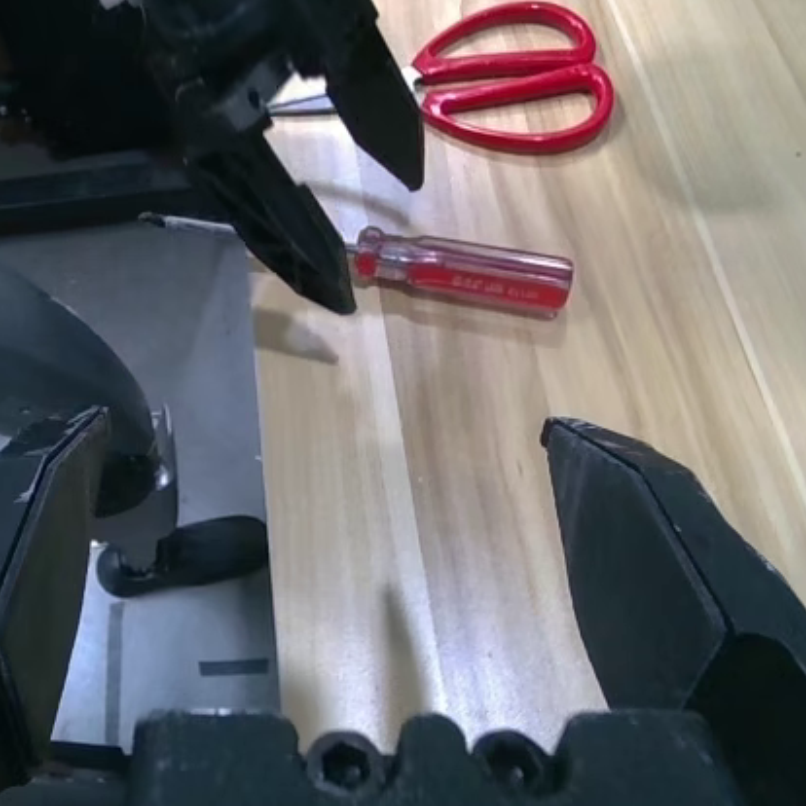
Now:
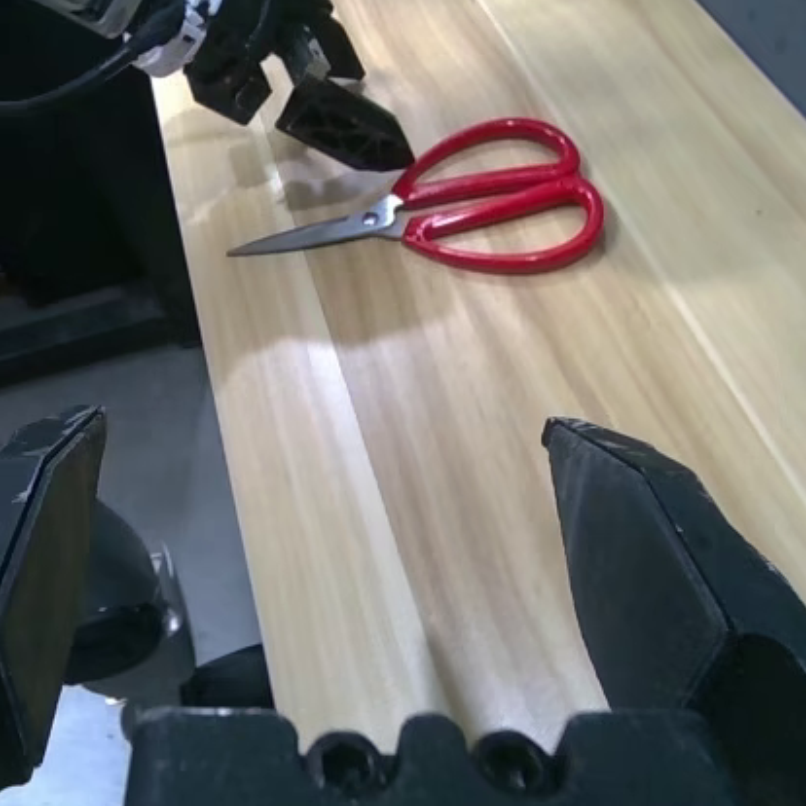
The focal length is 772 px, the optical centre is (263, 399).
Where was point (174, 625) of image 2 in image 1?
[164, 481]
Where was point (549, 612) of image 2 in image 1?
[523, 493]
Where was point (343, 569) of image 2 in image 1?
[342, 429]
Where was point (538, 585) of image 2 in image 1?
[517, 468]
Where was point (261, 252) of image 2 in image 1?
[307, 122]
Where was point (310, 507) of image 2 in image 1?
[319, 370]
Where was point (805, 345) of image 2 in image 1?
out of view
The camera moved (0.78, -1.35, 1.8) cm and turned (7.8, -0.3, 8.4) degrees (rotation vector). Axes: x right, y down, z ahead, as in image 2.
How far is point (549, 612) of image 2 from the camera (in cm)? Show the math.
Match in image 1: (523, 493)
Lens distortion: small
With the camera's turn undone = (523, 493) rotated by (-7.8, 0.3, -8.4) degrees = (553, 561)
Disparity in y = 561 - 612 = -51 px
Pixels from centre = 561 - 399 = 162 px
Depth = (focal length * move down - pixels from centre * move ahead) / disparity = (772 * (-1.35) - 162 * 1.8) / (-51) = (-1042.2 - 291.6) / (-51) = -1333.8 / (-51) = 26.2 cm
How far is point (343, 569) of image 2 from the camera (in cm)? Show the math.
Match in image 1: (342, 429)
Lens distortion: small
With the camera's turn undone = (342, 429) rotated by (-7.8, 0.3, -8.4) degrees = (359, 523)
Disparity in y = 523 - 569 = -46 px
Pixels from centre = 523 - 399 = 124 px
Depth = (focal length * move down - pixels from centre * move ahead) / disparity = (772 * (-1.35) - 124 * 1.8) / (-46) = (-1042.2 - 223.2) / (-46) = -1265.4 / (-46) = 27.5 cm
